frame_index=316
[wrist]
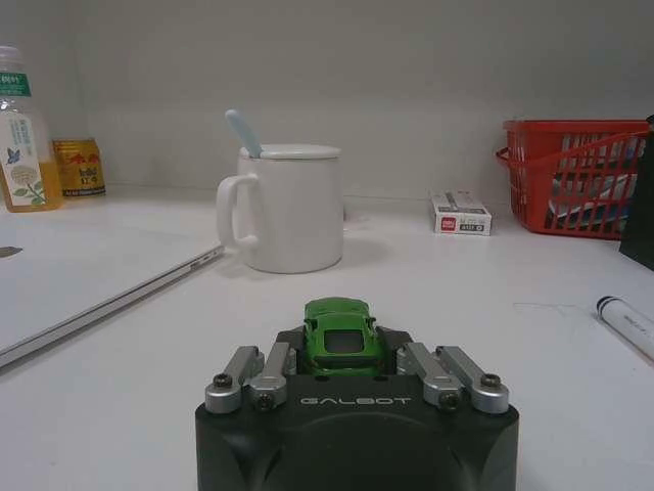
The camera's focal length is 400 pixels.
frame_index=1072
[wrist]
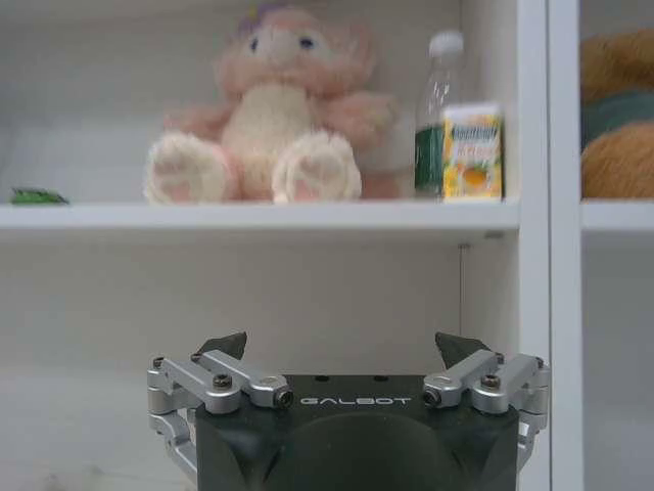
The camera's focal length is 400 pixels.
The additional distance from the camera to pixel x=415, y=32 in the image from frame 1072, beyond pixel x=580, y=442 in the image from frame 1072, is 27 cm.
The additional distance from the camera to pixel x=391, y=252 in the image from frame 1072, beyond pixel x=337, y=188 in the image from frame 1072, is 20 cm.
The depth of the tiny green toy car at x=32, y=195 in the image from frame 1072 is 39 cm.
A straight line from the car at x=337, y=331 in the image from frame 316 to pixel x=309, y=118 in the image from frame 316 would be 50 cm long.
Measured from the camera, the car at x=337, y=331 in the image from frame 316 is 19 cm away.
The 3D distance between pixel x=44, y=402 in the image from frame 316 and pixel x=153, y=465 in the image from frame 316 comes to 7 cm.
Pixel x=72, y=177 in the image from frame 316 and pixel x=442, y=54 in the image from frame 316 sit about 57 cm from each other.
